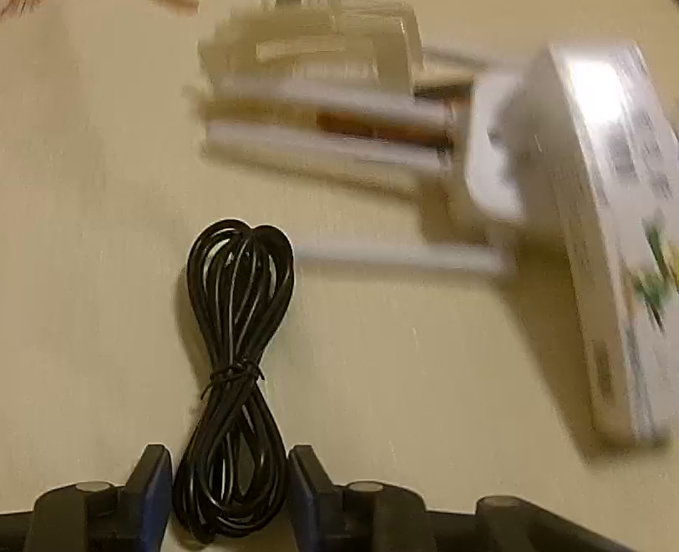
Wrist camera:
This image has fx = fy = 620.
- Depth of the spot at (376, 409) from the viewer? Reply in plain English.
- 18.5 centimeters from the camera.
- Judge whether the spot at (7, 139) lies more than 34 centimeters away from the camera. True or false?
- False
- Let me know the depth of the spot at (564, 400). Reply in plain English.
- Its depth is about 19.8 centimeters.
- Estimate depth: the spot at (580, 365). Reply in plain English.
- The camera is 20.7 centimeters from the spot at (580, 365).
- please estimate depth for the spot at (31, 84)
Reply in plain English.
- Roughly 24.8 centimeters.
